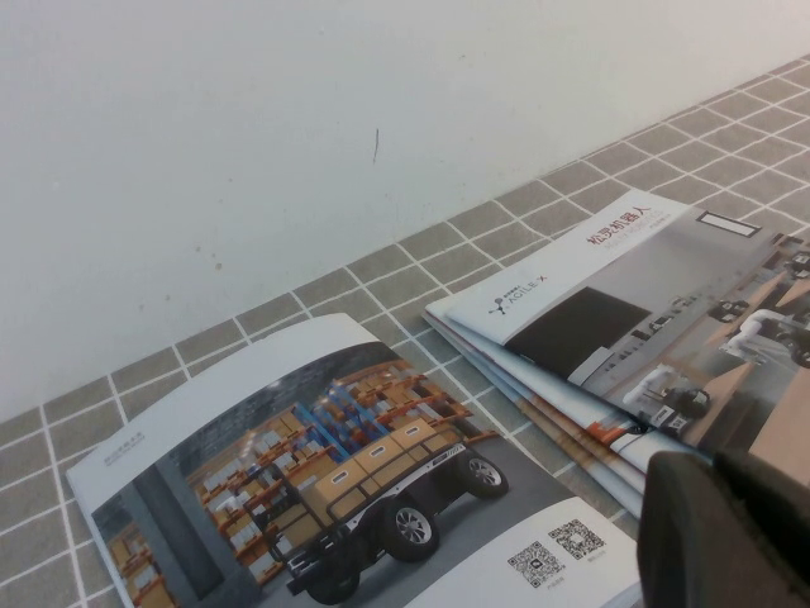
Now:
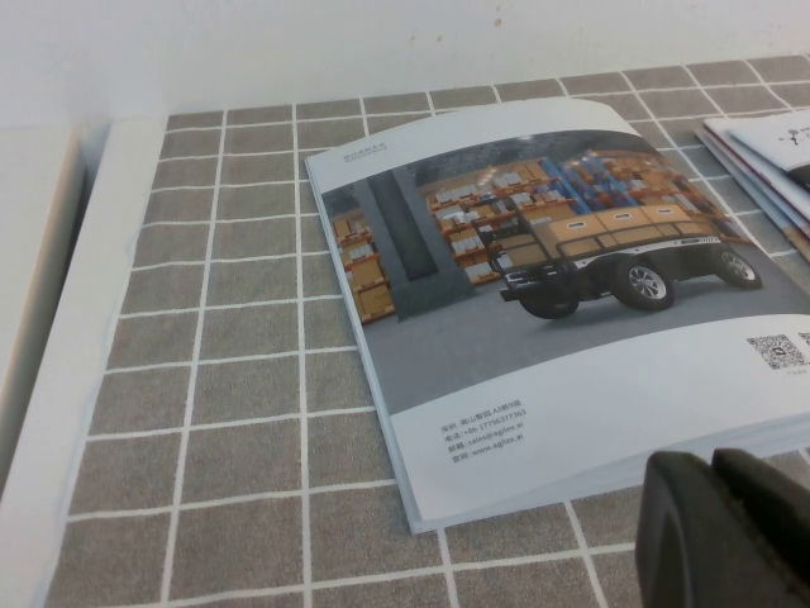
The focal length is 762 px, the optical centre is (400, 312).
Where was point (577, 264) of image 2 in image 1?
[349, 525]
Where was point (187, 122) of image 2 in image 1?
out of view
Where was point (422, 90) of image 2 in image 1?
[168, 345]
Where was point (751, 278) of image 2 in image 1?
[498, 482]
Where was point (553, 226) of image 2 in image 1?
[319, 485]
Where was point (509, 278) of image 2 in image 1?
[292, 564]
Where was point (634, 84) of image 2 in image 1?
[360, 277]
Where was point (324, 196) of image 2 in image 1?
[95, 517]
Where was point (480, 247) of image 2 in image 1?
[258, 535]
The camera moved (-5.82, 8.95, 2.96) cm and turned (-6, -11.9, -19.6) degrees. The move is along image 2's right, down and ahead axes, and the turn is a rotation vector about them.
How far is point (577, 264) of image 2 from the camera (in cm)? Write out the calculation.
In image 1: (349, 525)
Lens distortion: small
Corrected for the turn = (349, 525) rotated by (6, 11.9, 19.6) degrees = (451, 440)
Disparity in y = 440 - 264 = 176 px
Pixels from centre = 440 - 312 = 128 px
Depth = (focal length · move down - pixels from centre · move ahead) / disparity = (762 · 8.95 - 128 · 2.96) / 176 = (6819.9 - 378.88) / 176 = 6441.02 / 176 = 36.6 cm
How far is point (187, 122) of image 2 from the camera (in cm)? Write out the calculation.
In image 1: out of view, so can't triangulate
Depth ≈ 53.9 cm
